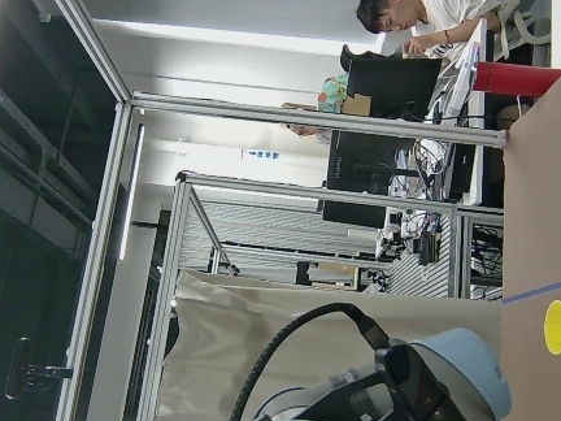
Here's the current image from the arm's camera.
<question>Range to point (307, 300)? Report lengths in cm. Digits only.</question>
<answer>190.8</answer>
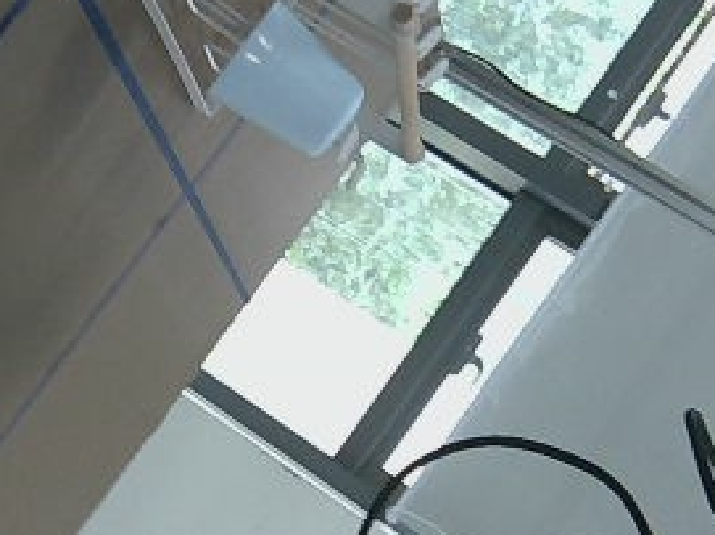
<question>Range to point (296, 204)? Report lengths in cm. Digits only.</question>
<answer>141.5</answer>
